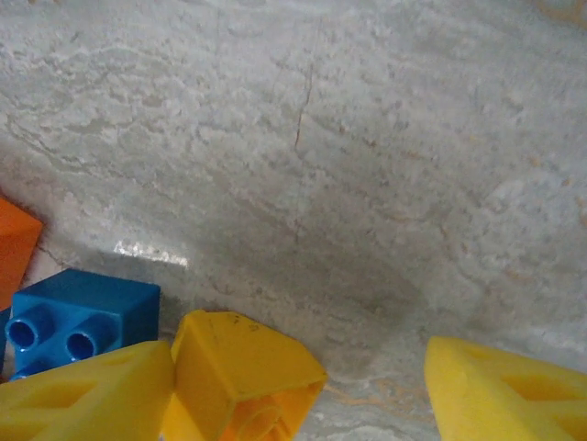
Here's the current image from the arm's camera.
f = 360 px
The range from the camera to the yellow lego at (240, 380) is 0.081 m.
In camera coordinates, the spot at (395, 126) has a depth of 0.089 m.
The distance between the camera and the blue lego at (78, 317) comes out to 0.092 m.
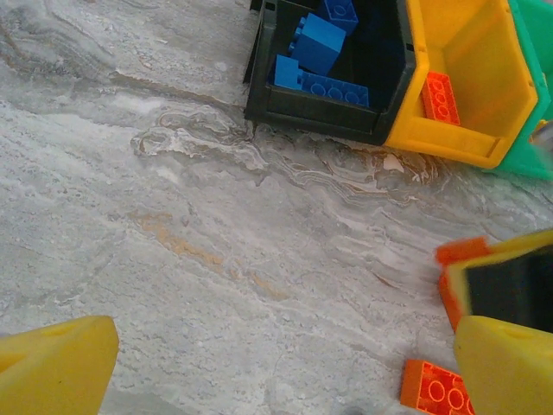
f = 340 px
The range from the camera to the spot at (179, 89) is 0.279 m.
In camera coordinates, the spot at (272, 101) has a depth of 0.254 m.
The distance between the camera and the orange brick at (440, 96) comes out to 0.348 m.
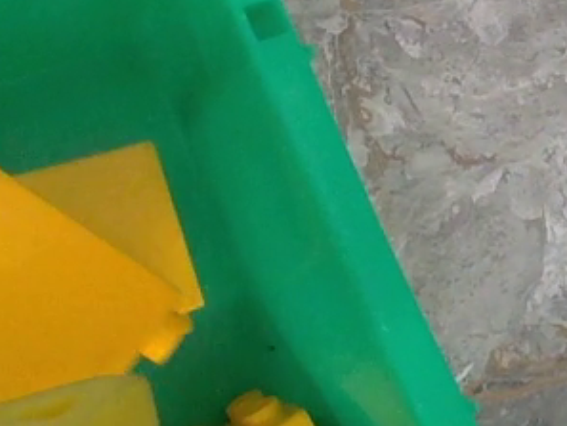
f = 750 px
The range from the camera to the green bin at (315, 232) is 0.141 m.
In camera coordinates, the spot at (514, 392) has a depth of 0.226 m.
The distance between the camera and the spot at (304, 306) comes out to 0.165 m.
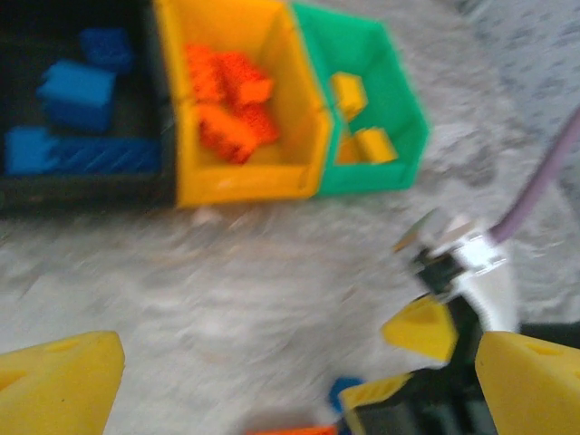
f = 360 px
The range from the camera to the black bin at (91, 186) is 0.232 m.
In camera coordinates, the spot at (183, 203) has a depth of 0.265 m.
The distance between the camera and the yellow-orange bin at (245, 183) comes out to 0.283 m.
